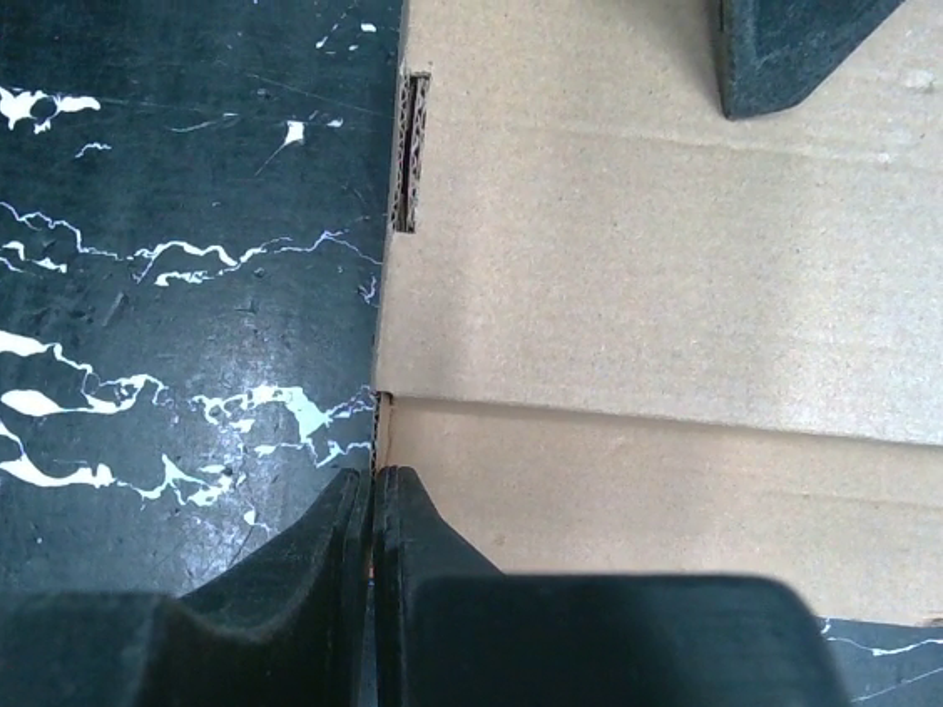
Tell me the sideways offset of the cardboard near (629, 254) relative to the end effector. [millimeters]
Right 49 mm.

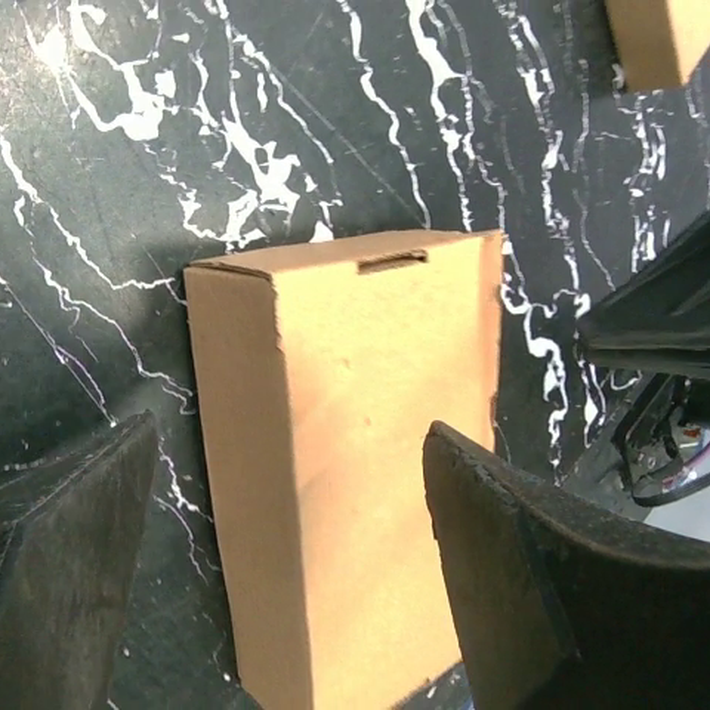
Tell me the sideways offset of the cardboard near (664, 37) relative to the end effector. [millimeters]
Right 196 mm.

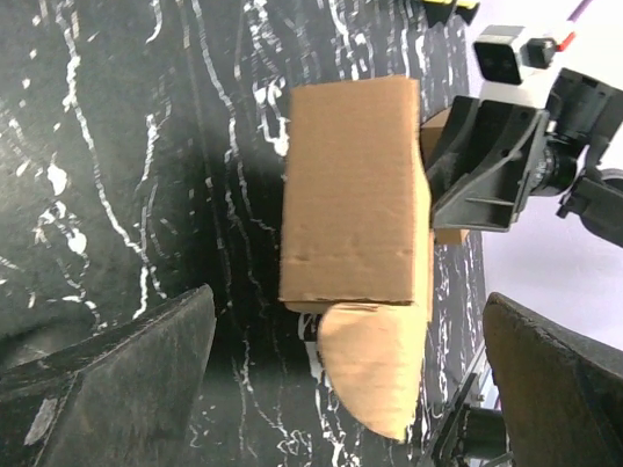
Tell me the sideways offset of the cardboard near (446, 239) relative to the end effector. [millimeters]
Right 108 mm.

